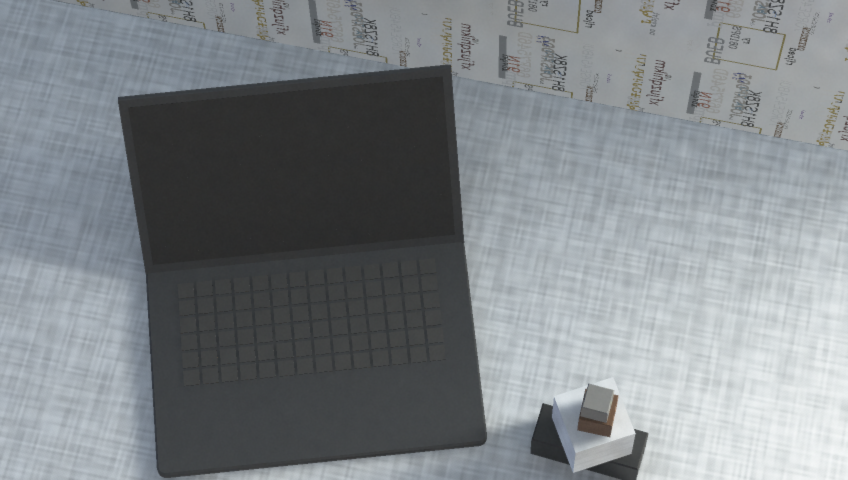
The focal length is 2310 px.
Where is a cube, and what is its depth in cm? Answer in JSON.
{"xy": [586, 443], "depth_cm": 217.4}
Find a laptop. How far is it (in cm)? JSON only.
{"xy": [304, 270], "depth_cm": 235.2}
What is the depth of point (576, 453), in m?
2.173
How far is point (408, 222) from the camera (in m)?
2.345
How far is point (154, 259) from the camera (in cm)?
234.5
